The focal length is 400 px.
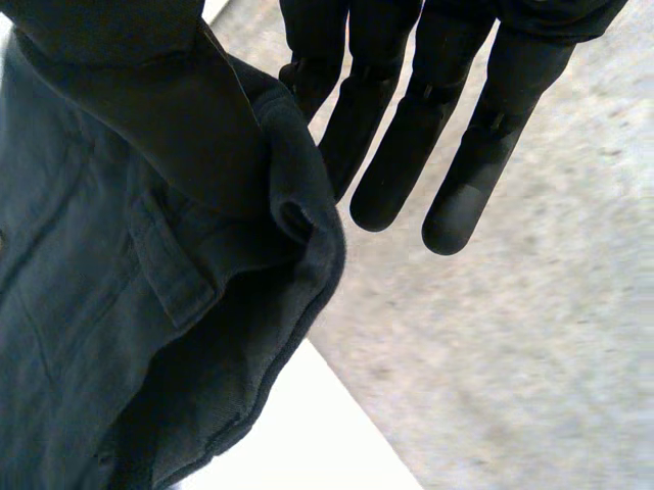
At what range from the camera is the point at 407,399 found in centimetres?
68.1

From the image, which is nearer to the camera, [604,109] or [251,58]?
[604,109]

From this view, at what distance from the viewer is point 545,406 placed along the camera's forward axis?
60.5 centimetres

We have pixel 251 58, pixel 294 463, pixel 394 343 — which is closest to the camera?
pixel 294 463

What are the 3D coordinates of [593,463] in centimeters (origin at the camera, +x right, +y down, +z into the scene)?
(39.1, 32.3, 57.8)

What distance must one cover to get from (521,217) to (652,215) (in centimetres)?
17.0

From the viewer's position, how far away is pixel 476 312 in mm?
649

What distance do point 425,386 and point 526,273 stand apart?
0.247 meters

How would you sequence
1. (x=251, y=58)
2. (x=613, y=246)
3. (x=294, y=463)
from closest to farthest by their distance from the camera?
(x=294, y=463) < (x=613, y=246) < (x=251, y=58)

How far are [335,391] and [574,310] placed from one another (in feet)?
1.301

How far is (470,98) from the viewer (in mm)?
673

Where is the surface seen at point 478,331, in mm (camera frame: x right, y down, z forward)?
(250, 144, 646)

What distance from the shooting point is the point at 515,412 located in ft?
2.031

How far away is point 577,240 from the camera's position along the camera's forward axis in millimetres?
603

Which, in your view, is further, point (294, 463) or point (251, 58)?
point (251, 58)

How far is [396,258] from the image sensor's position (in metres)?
0.702

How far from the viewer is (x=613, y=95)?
1.962 feet

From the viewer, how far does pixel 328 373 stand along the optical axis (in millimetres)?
717

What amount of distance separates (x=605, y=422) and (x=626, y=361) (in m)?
0.093

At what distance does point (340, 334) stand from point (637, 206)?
50.1 centimetres

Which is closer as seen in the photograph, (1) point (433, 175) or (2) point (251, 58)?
(1) point (433, 175)

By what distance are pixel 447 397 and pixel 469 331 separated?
0.380 feet

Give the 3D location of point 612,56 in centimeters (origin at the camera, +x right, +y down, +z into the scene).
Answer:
(43.6, -28.0, 60.2)
